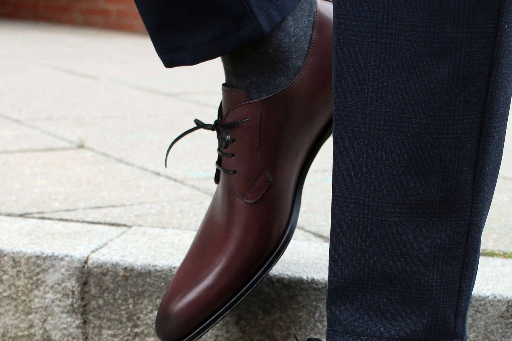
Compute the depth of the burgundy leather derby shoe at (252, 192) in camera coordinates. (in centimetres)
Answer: 101.7 cm.
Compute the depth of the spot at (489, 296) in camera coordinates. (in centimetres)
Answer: 103.2 cm.
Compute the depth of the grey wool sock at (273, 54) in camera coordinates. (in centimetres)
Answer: 101.3 cm.
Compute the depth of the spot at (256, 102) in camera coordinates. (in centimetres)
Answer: 101.5 cm.
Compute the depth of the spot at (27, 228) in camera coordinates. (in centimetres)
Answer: 115.1 cm.
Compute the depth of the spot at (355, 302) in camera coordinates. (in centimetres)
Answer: 86.9 cm.
